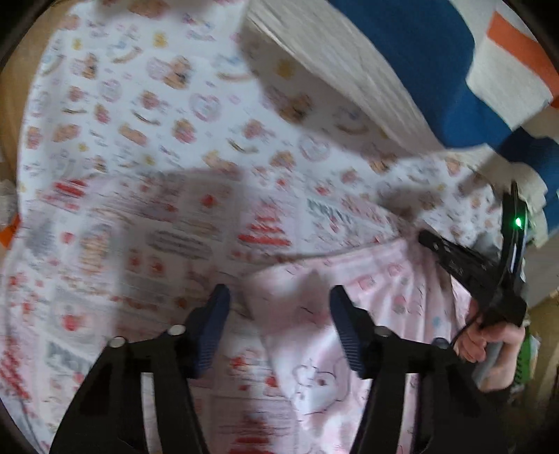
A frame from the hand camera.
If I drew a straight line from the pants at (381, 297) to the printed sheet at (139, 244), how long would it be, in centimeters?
My estimate is 19.9 cm.
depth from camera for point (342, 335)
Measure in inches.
The depth is 3.5 in.
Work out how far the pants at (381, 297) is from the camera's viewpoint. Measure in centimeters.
That's 17.4 cm.
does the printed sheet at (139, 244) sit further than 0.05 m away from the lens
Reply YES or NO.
YES
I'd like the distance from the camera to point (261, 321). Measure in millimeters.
124 mm or so.
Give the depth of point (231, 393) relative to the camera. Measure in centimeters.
Close to 9.5 cm.
